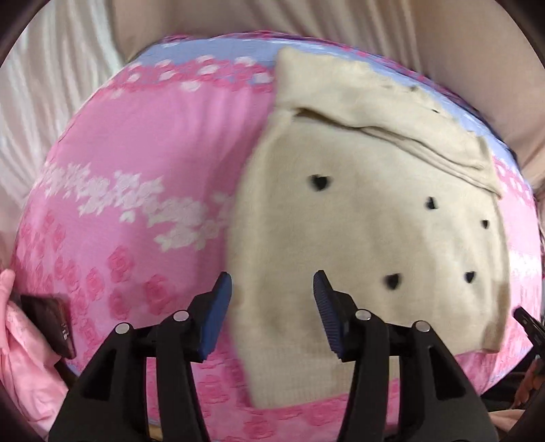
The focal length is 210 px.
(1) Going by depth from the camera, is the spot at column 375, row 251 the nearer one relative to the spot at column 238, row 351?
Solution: No.
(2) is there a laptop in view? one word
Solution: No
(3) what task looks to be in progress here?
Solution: A piece of clothing is being folded or spread out on a bed.
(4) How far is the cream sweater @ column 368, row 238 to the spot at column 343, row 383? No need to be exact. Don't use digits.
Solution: Fifteen centimetres.
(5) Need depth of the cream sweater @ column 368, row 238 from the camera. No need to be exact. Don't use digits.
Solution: Twenty centimetres.
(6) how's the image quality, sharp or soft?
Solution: Somewhat soft, with blurry patches
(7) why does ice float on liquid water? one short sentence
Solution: Ice is less dense than liquid water.
